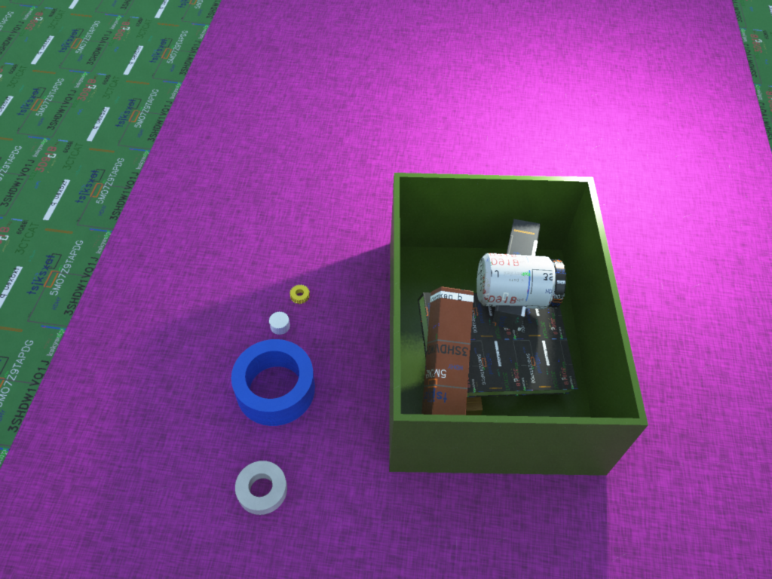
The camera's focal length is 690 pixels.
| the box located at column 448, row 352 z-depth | 88.2cm |
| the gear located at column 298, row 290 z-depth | 110.7cm |
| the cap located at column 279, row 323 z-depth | 105.6cm |
